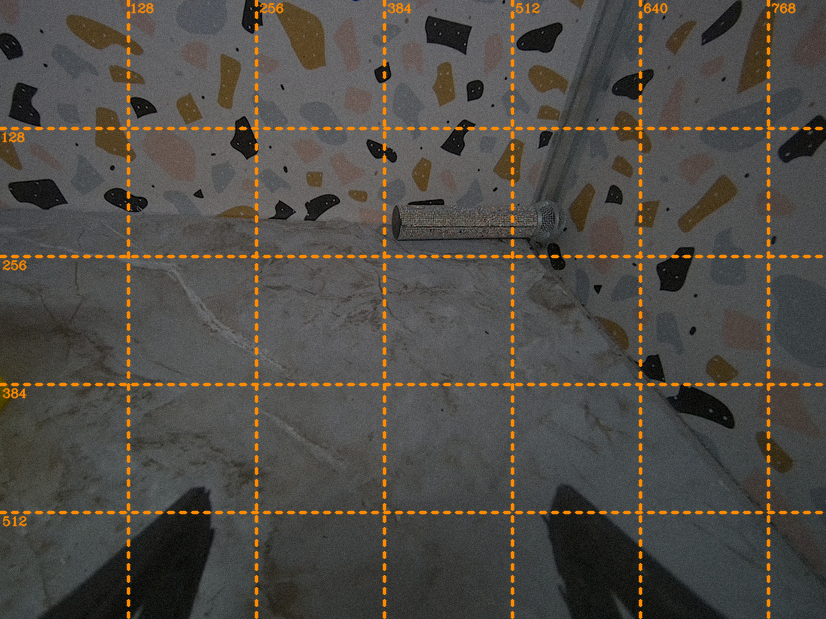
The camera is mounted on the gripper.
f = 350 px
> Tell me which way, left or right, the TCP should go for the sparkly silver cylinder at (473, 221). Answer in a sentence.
In this image, the sparkly silver cylinder at (473, 221) sits on the gripper's right.
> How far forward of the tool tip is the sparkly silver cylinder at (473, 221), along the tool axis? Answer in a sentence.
The axial distance from the jaws to the sparkly silver cylinder at (473, 221) is 13.9 inches.
